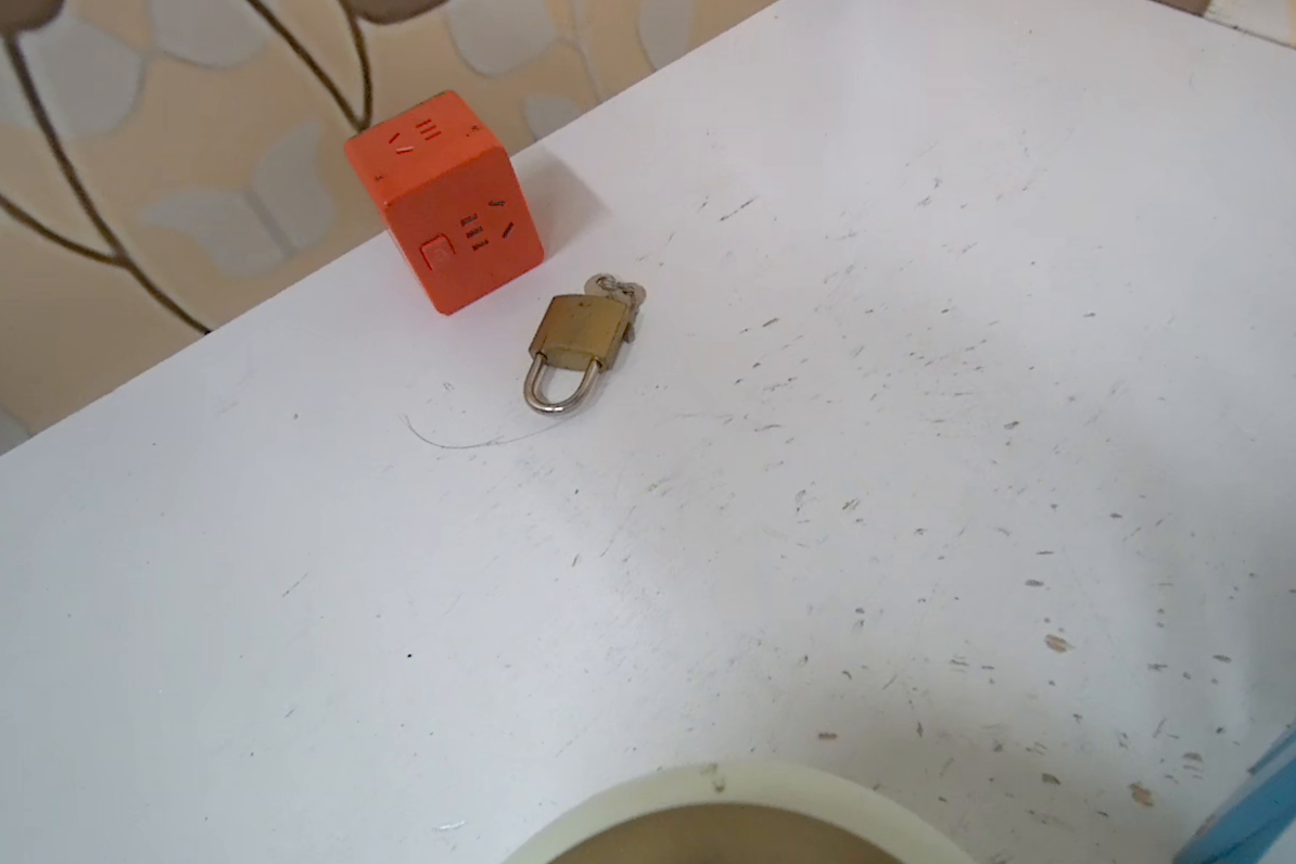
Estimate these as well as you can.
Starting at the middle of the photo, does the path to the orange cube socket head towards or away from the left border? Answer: towards
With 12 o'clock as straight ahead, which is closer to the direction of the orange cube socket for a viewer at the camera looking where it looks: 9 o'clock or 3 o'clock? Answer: 9 o'clock
